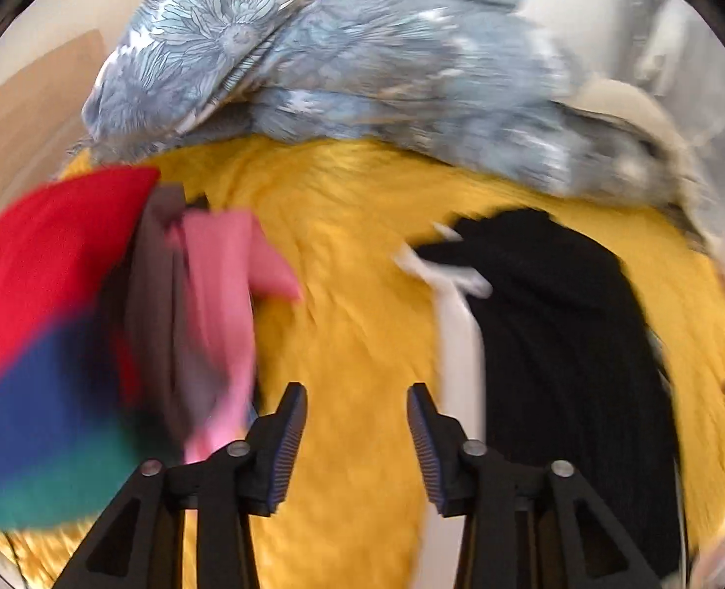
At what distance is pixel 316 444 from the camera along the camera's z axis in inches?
7.16

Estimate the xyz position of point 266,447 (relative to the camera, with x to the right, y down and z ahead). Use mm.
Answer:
(-28, 44, 77)

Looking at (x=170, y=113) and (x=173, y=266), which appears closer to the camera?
(x=173, y=266)

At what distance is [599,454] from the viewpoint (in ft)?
0.550

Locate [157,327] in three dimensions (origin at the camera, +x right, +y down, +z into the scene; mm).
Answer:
(-104, 15, 127)

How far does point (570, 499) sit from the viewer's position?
4.8 cm

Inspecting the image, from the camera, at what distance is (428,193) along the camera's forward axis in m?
0.338

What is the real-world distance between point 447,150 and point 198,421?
391 millimetres

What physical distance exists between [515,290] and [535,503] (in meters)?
0.217

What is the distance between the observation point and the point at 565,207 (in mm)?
352

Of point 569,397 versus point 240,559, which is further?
point 569,397

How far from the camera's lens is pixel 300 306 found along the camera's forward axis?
23.7 centimetres

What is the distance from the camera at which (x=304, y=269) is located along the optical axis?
0.849ft

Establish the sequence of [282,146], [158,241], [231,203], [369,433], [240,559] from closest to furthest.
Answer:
[240,559], [158,241], [369,433], [231,203], [282,146]

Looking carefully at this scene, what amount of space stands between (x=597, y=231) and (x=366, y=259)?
0.347 meters

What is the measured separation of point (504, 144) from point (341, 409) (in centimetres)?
35.5

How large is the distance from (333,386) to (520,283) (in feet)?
0.615

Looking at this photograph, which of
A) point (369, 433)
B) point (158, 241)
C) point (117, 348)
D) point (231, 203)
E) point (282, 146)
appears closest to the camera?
point (117, 348)

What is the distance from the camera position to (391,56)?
0.762 ft

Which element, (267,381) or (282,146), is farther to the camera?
(282,146)

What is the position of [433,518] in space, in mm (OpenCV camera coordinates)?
(46, 141, 150)

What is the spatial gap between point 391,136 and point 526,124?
0.183m

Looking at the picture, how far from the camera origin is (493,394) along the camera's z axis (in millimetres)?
194
